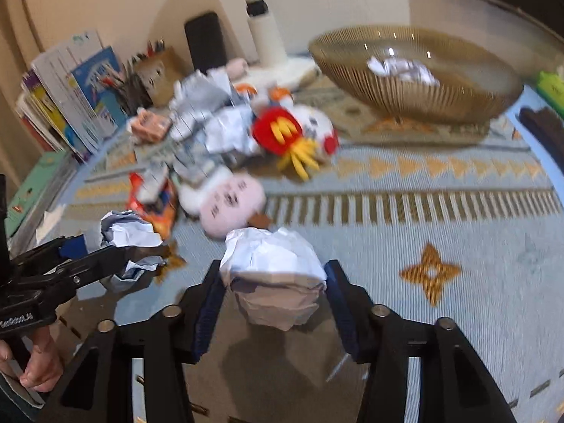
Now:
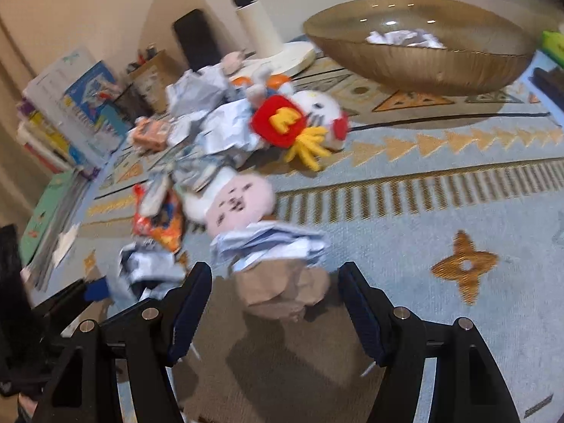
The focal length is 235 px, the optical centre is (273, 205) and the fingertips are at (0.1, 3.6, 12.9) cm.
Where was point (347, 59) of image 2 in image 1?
[344, 81]
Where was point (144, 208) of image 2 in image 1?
[144, 194]
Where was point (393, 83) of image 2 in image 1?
[384, 108]
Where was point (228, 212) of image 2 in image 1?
[224, 207]
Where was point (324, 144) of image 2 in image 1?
[315, 157]
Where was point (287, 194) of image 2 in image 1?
[275, 197]
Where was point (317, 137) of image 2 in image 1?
[310, 149]
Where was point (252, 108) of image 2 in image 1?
[254, 115]
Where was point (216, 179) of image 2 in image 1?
[213, 175]
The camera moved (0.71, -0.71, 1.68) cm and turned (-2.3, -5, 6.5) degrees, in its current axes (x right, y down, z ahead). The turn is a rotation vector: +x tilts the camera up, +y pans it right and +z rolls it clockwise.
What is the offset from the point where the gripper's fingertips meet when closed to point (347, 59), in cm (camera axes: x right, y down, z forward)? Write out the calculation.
Match in image 1: (344, 81)
Lens distortion: too large to triangulate
Depth ≈ 15.6 cm
Right of the camera ≈ 6.0 cm
Down from the camera ≈ -11.8 cm
Offset = (right, down, depth) - fingertips = (6.0, -11.8, 15.6) - (0.1, 3.6, 12.9) = (5.9, -15.4, 2.7) cm
Between the fingers? no
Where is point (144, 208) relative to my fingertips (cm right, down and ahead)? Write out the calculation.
Match in image 1: (144, 194)
Lens distortion: too large to triangulate
Depth ≈ 17.4 cm
Right of the camera ≈ -10.7 cm
Down from the camera ≈ 0.3 cm
Offset = (right, down, depth) - fingertips = (-10.7, 0.3, 17.4) - (0.1, 3.6, 12.9) = (-10.8, -3.3, 4.5) cm
Between the fingers? no
